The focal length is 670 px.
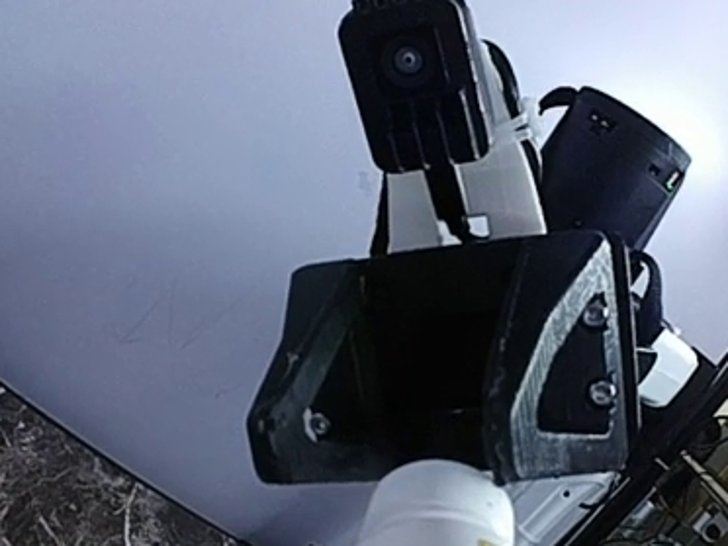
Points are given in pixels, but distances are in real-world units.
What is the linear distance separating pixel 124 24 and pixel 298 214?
0.898 ft

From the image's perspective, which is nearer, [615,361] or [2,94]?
[615,361]

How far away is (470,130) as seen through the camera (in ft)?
0.606

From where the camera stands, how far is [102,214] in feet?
2.217

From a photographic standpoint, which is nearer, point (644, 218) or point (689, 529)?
point (644, 218)

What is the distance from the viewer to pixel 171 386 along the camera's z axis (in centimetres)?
72.7

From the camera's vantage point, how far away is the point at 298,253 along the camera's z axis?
708mm

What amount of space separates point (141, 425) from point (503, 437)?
694 millimetres

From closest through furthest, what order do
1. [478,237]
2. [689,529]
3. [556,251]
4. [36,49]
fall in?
[556,251] → [478,237] → [36,49] → [689,529]

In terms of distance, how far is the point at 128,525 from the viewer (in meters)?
0.592

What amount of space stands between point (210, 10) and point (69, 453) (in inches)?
18.38

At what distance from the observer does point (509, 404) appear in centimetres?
12.2

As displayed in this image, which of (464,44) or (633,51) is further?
(633,51)

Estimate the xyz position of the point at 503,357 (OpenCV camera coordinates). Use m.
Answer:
(0.028, 0.017, 0.133)

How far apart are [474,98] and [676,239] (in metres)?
0.655

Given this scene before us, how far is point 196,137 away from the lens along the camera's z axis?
668mm

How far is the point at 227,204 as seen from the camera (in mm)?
688

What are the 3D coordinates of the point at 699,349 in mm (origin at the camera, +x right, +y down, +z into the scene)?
(425, 93, 773)

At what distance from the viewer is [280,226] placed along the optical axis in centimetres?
69.9

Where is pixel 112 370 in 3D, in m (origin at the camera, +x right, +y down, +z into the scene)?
(-0.284, 0.106, 0.717)

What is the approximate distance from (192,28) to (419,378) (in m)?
0.556

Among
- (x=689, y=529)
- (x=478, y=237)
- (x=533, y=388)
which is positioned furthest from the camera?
(x=689, y=529)

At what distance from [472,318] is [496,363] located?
61 millimetres
